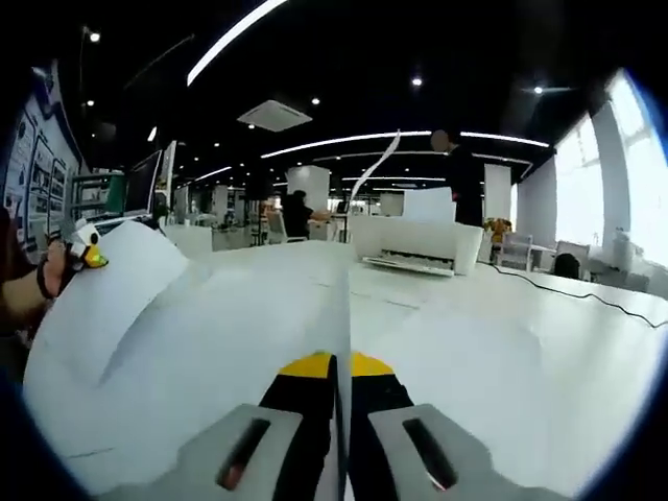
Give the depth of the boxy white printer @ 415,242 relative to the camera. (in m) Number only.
0.640
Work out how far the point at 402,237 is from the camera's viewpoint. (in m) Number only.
0.654
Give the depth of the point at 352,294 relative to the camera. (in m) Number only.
0.398
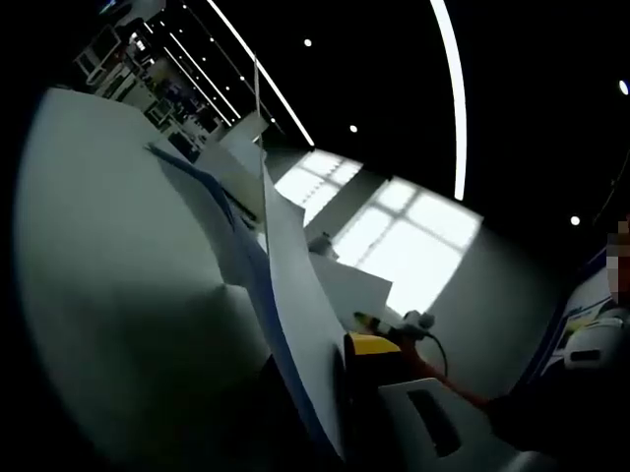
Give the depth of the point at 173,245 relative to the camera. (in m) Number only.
0.178
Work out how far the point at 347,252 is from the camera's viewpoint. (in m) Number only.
3.106
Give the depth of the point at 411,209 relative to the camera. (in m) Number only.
3.037
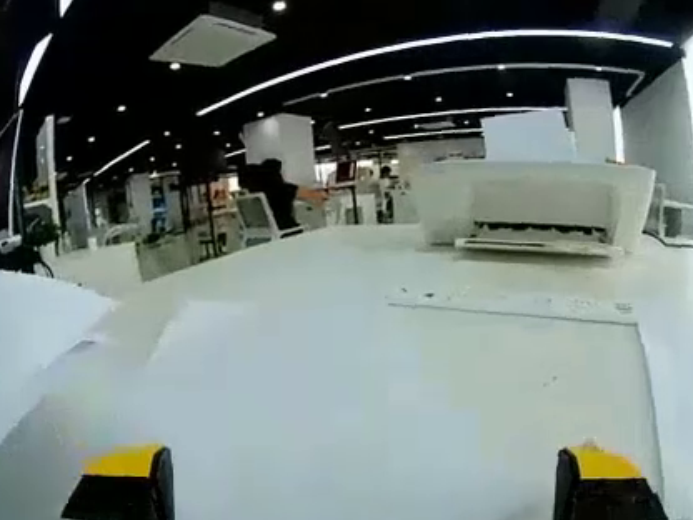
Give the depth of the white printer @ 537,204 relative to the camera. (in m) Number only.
0.517
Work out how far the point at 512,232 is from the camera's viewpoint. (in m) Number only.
0.559
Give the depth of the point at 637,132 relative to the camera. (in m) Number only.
4.057
